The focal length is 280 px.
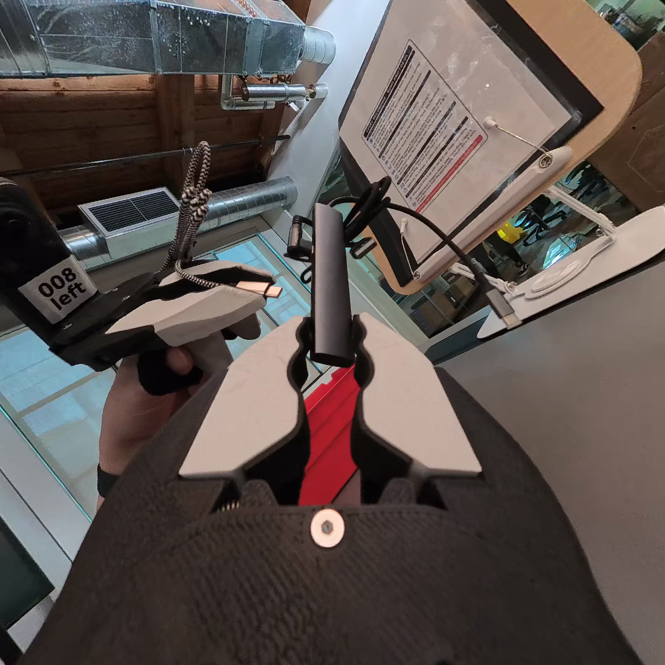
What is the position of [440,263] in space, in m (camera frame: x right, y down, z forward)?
(0.152, -0.098, 0.398)

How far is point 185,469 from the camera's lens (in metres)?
0.064

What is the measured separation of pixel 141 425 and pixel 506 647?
0.753 feet

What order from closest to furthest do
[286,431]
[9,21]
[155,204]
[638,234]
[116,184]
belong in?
1. [286,431]
2. [638,234]
3. [9,21]
4. [155,204]
5. [116,184]

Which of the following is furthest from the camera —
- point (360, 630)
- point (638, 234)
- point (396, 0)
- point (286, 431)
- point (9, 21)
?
point (9, 21)

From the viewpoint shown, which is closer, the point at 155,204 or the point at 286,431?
the point at 286,431

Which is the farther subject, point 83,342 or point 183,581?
point 83,342

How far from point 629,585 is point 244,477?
154mm

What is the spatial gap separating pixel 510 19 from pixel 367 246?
32.7cm

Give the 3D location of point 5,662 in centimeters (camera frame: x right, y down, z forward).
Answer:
(-60.2, 60.5, 51.1)

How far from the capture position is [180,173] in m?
2.773

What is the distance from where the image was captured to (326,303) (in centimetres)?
14.0

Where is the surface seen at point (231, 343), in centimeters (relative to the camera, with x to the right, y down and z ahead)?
(-113.1, 12.4, 309.8)

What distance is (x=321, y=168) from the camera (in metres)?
3.137

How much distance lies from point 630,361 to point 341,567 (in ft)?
0.823

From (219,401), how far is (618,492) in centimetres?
18.7

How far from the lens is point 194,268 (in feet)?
0.601

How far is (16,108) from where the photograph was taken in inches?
72.35

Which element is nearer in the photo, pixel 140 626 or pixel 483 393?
pixel 140 626

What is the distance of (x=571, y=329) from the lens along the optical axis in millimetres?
278

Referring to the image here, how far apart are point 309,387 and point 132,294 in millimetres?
3094

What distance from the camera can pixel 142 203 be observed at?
2328 millimetres

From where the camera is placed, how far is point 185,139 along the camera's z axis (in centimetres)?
248.6
